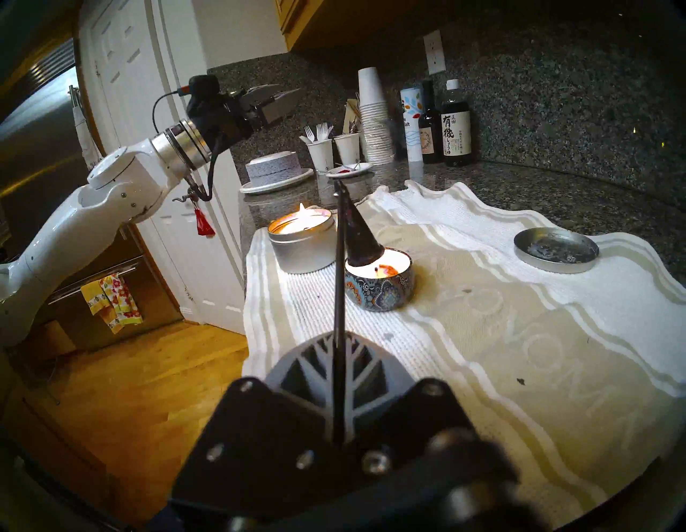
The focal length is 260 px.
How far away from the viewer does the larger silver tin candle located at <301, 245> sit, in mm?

283 mm

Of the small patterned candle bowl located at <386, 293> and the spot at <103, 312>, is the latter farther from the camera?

Yes

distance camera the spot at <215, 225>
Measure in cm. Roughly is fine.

120 cm

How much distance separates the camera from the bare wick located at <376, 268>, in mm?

211 mm

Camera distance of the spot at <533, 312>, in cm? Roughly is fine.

18 cm

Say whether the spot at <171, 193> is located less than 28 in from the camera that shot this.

No

